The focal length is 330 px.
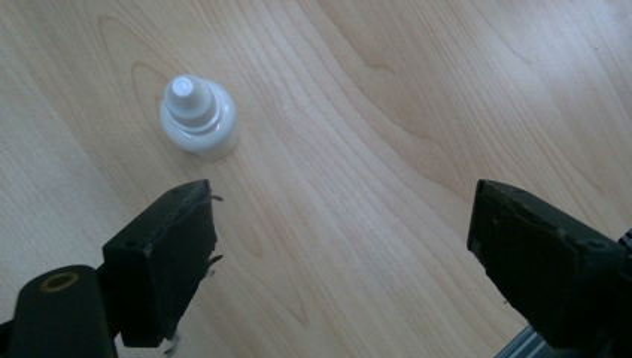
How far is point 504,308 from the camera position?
217mm

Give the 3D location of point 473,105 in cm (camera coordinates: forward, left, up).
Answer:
(21.8, -10.6, 5.0)

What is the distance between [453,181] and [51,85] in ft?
0.775

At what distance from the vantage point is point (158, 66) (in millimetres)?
176

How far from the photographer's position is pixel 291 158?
190 mm

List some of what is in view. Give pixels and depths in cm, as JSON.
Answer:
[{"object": "small white bottle", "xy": [198, 117], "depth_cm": 11.3}]

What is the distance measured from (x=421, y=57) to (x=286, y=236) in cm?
14.3

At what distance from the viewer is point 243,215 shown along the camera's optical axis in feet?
0.599

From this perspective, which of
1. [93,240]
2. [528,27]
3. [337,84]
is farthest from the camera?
[528,27]

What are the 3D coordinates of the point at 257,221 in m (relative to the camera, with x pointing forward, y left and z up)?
(0.184, 0.033, -0.024)

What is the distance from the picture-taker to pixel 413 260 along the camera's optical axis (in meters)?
0.204

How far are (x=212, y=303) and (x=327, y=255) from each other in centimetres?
6.9

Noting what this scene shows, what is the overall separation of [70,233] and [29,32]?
104mm

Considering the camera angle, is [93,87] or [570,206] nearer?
[93,87]

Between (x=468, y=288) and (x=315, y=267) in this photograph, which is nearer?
(x=315, y=267)

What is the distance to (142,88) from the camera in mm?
174

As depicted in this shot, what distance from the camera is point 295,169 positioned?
190 millimetres

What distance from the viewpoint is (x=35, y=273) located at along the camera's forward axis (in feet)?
0.526
